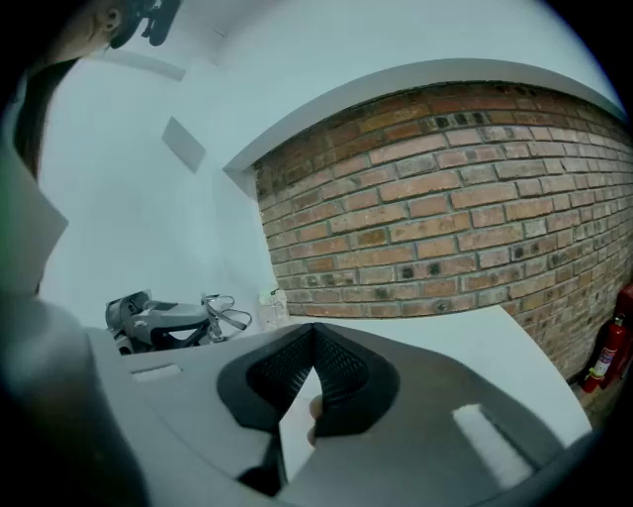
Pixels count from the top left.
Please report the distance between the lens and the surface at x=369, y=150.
Depth: 398 mm.
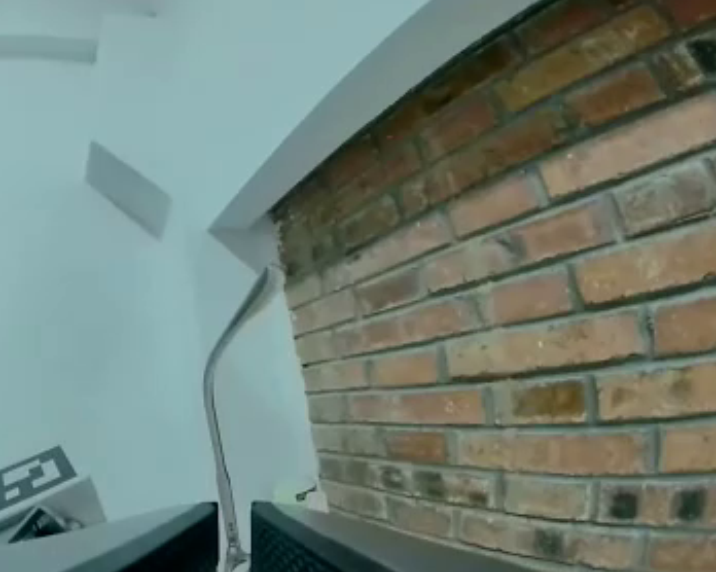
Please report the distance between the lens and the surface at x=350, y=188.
Depth: 555 mm.
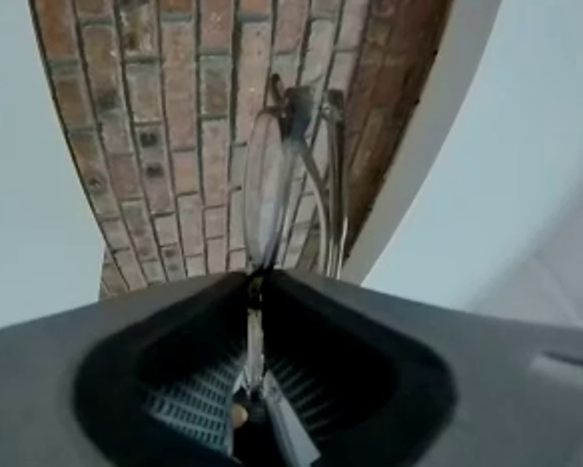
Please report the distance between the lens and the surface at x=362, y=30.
Depth: 442 mm.
